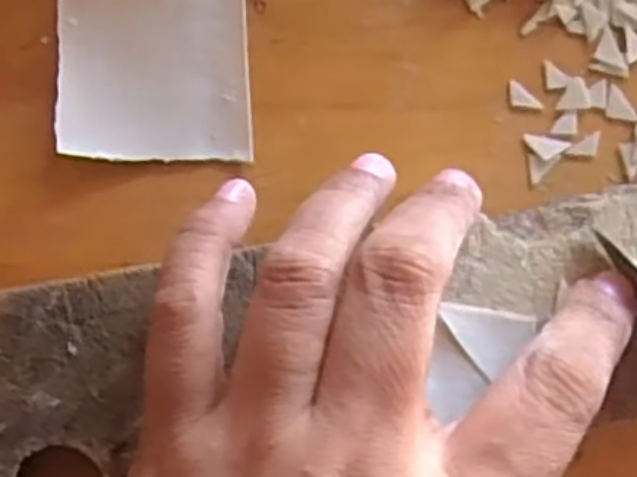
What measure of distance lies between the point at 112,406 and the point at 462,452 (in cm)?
7.9

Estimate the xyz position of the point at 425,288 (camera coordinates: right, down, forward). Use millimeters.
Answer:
(20, 10, 178)

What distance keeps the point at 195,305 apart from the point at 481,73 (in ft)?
0.348

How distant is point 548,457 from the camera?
178 mm

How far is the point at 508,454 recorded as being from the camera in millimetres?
176

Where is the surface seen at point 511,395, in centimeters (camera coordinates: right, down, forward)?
(3.7, 3.1, 18.3)

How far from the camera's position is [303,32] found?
24.0cm

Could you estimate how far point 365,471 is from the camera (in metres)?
0.170

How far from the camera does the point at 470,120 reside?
24.0cm

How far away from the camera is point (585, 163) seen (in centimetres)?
24.3

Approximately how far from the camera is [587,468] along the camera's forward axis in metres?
0.232

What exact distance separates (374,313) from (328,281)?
0.44 inches

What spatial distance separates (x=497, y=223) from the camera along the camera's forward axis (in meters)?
0.226

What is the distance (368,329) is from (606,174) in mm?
99

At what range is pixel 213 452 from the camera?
176mm

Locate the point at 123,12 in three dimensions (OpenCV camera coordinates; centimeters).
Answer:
(-5.1, -5.9, 23.2)

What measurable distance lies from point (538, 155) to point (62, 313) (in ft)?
0.415

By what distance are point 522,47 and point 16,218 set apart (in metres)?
0.139
